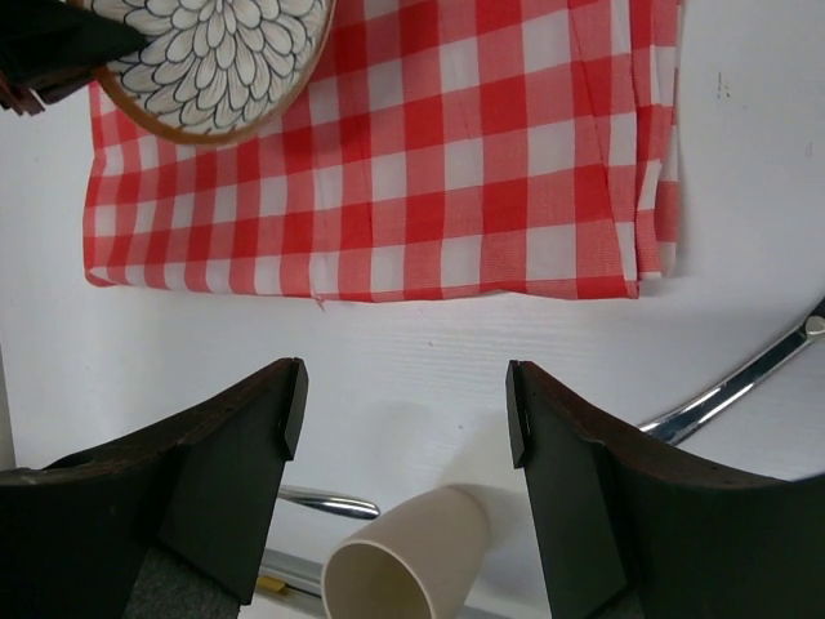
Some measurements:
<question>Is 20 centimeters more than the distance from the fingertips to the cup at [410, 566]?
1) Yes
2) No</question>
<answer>1</answer>
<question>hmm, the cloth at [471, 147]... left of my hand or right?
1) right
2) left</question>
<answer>1</answer>
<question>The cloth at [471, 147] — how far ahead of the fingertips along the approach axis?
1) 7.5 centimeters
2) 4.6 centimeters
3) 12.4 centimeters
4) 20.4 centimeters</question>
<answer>4</answer>
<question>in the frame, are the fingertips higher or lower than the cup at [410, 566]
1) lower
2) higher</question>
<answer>2</answer>
